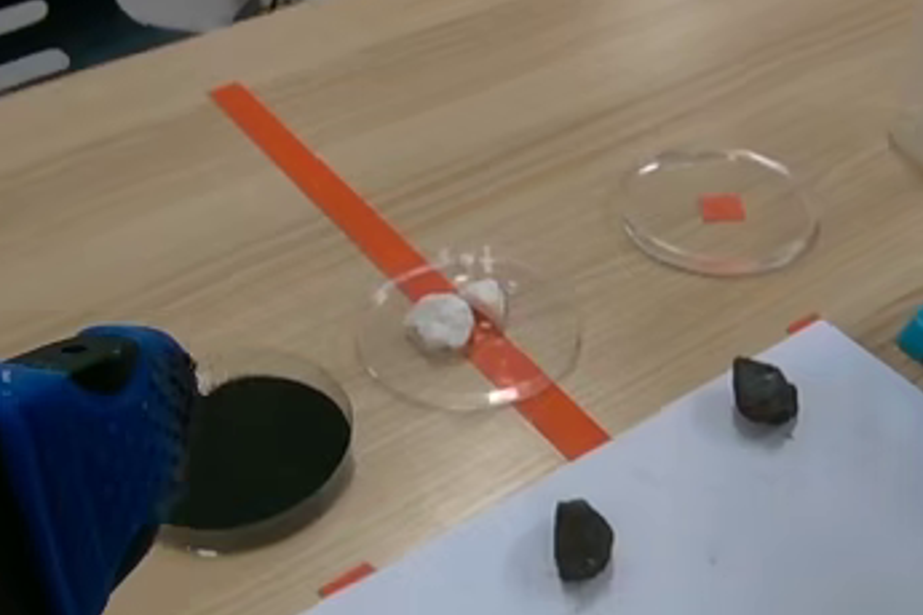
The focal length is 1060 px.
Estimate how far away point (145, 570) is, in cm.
35.2
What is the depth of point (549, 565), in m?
0.353
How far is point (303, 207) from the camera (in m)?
0.497
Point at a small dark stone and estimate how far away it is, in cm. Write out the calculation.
Location: (581, 528)
Endpoints: (583, 501), (583, 581)
Size in pixels = 581 - 501 = 80 px
Real size: about 2.6 cm
Distance = focal length * real size / size in pixels = 1060 * 2.6 / 80 = 34.5 cm
